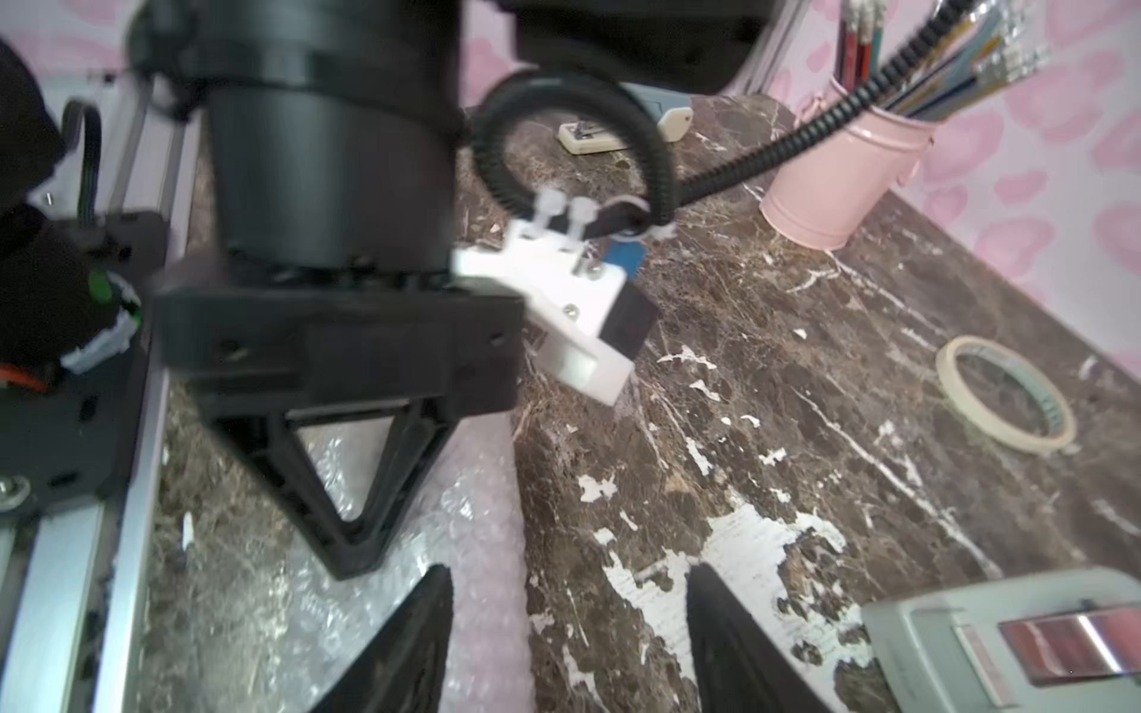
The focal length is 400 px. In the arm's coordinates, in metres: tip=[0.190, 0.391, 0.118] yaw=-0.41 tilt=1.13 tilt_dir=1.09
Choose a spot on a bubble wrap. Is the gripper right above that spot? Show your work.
Bubble wrap: at (461, 528)
Spot straight below the gripper: (535, 636)
Gap right in the image ≈ -0.033 m
Gap up in the image ≈ 0.027 m
Image right, in the arm's axes = (cos(yaw), sin(yaw)) = (cos(-0.41), sin(-0.41)) = (0.917, -0.399)
Image up, in the arm's axes = (-sin(yaw), cos(yaw)) = (0.399, 0.917)
Move = gap right * image right + gap up * image up = -0.033 * (0.917, -0.399) + 0.027 * (0.399, 0.917) = (-0.019, 0.038) m
Target = tip + move = (0.190, 0.391) + (-0.019, 0.038) = (0.171, 0.429) m
Distance to move = sqrt((-0.019)^2 + 0.038^2) = 0.042 m
Lined up (within 0.02 m)? 0.042 >= 0.02, so no
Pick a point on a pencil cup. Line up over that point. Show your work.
Pencil cup: at (826, 189)
Spot straight below the gripper: (535, 636)
Gap right in the image ≈ 0.236 m
Gap up in the image ≈ 0.309 m
Image right, in the arm's axes = (cos(yaw), sin(yaw)) = (cos(-0.41), sin(-0.41)) = (0.917, -0.399)
Image up, in the arm's axes = (-sin(yaw), cos(yaw)) = (0.399, 0.917)
Move = gap right * image right + gap up * image up = 0.236 * (0.917, -0.399) + 0.309 * (0.399, 0.917) = (0.340, 0.189) m
Target = tip + move = (0.190, 0.391) + (0.340, 0.189) = (0.530, 0.580) m
Distance to move = sqrt(0.340^2 + 0.189^2) = 0.389 m
Lined up before the move (within 0.02 m)? 0.389 >= 0.02, so no
